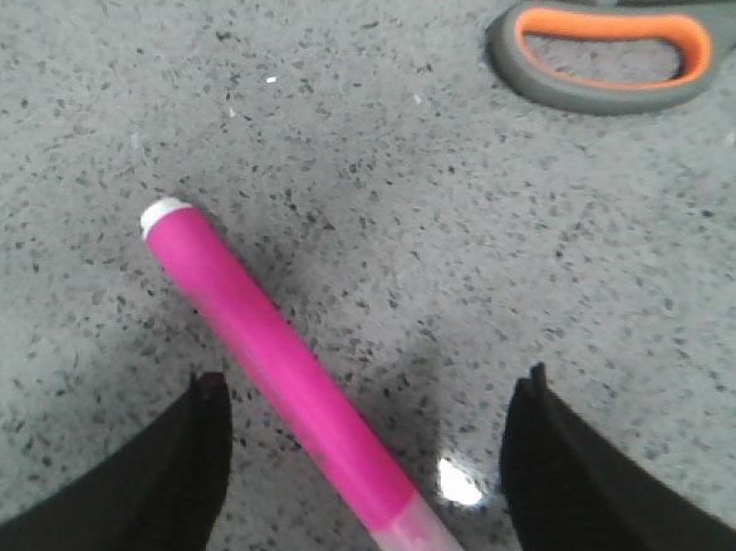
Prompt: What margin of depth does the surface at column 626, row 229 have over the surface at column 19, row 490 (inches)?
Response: 1.2 inches.

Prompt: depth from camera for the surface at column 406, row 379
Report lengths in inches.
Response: 6.8 inches.

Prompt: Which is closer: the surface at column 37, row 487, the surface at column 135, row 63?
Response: The surface at column 37, row 487.

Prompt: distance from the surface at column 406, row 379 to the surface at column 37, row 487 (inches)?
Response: 3.8 inches.

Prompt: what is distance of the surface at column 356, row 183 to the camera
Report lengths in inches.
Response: 7.2 inches.

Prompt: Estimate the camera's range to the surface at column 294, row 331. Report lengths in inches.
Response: 6.8 inches.

